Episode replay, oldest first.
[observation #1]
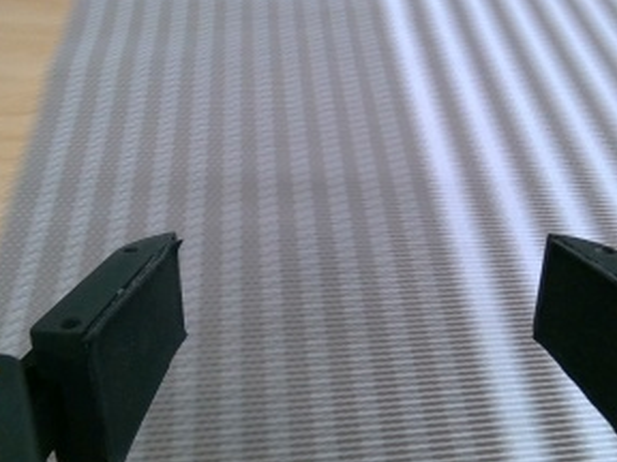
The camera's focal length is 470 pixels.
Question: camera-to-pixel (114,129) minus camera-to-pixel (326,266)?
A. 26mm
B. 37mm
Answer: A. 26mm

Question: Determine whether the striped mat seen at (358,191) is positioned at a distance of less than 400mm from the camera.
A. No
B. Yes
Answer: B. Yes

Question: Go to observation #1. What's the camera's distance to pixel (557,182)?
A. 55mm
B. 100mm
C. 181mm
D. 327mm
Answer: C. 181mm

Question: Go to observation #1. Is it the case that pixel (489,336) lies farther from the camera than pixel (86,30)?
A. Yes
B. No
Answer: B. No

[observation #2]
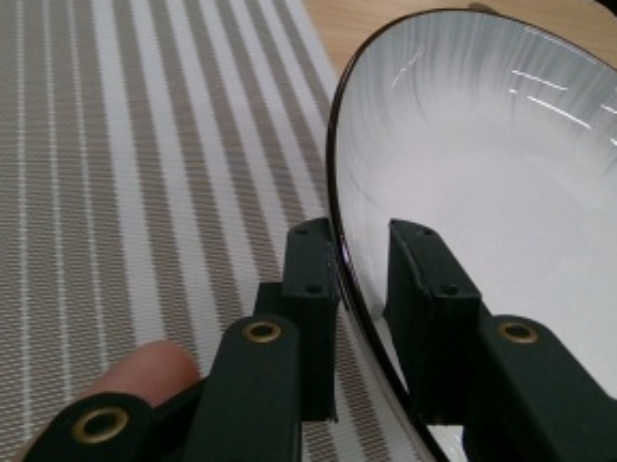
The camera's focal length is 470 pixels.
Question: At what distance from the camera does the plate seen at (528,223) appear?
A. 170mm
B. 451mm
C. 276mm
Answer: A. 170mm

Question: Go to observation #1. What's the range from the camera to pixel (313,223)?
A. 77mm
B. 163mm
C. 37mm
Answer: B. 163mm

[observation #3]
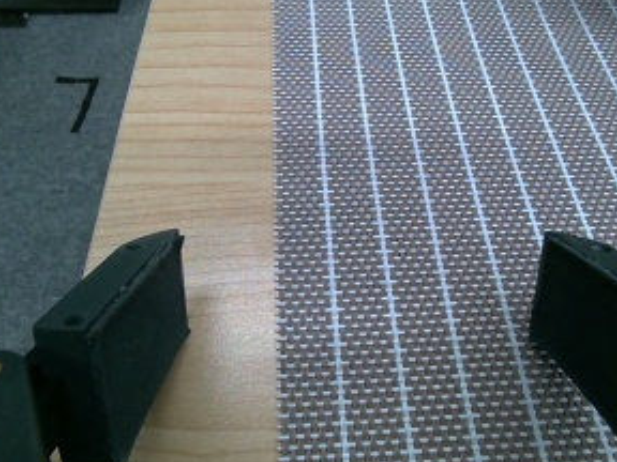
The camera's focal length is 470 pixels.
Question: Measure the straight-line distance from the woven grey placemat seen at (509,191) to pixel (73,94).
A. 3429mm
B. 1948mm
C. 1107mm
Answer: C. 1107mm

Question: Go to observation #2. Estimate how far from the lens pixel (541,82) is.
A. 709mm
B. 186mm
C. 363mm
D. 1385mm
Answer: B. 186mm

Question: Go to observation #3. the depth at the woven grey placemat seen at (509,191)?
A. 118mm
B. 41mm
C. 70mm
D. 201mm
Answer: A. 118mm

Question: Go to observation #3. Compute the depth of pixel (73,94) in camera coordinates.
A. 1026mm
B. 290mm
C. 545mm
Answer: A. 1026mm

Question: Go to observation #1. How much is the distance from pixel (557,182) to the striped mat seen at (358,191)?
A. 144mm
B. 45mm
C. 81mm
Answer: C. 81mm

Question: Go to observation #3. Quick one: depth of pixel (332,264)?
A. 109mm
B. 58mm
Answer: A. 109mm

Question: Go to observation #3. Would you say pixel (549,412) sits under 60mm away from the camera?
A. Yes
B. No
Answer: B. No

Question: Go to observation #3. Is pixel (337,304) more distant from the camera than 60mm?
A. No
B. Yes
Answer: B. Yes

